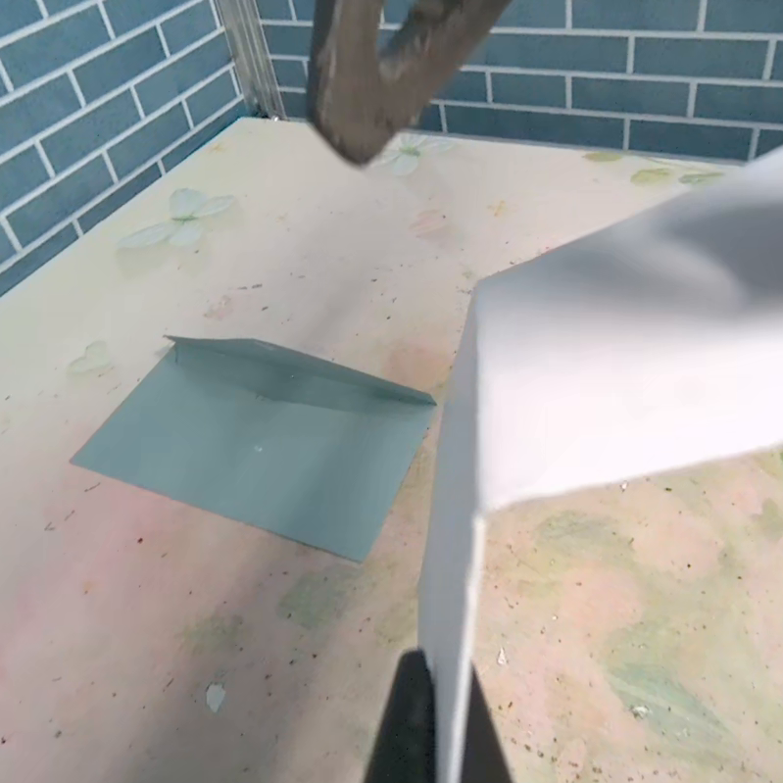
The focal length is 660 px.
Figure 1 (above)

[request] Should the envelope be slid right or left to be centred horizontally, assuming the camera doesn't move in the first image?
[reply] Right.
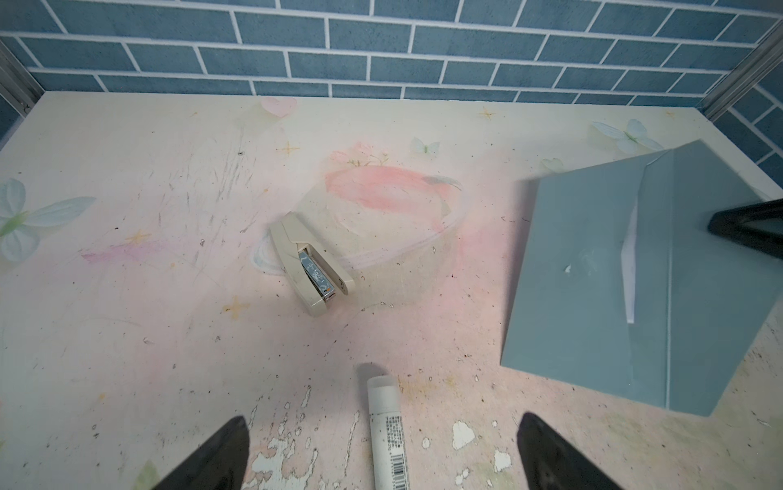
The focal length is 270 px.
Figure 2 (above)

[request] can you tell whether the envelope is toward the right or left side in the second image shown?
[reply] Right.
